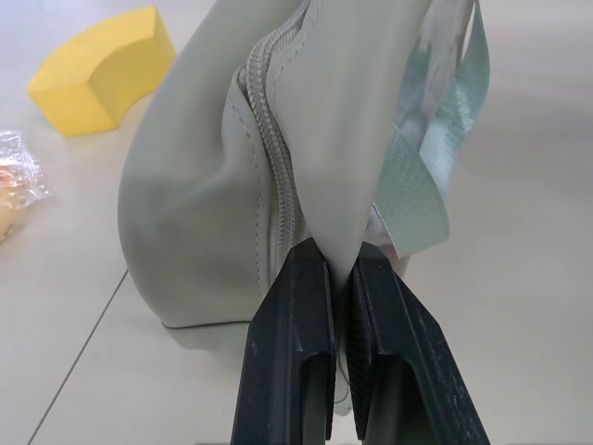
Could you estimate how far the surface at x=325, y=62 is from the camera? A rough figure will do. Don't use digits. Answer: Eight centimetres
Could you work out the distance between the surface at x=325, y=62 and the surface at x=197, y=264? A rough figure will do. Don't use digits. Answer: Seven centimetres
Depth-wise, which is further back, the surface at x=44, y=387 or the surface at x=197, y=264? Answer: The surface at x=44, y=387
